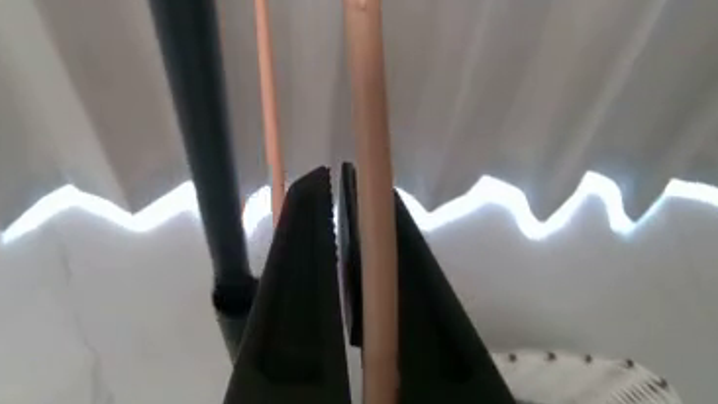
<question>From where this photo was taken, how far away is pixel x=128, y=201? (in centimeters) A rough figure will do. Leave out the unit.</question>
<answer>114</answer>
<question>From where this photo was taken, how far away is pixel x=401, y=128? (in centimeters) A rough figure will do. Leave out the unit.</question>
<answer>106</answer>
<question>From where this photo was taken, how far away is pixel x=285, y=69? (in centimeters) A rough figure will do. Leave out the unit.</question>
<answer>90</answer>
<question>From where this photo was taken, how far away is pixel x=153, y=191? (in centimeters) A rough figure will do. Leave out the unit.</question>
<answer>115</answer>
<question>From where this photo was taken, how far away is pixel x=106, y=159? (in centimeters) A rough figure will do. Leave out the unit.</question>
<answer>103</answer>
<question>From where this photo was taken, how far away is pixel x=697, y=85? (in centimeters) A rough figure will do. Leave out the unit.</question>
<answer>104</answer>
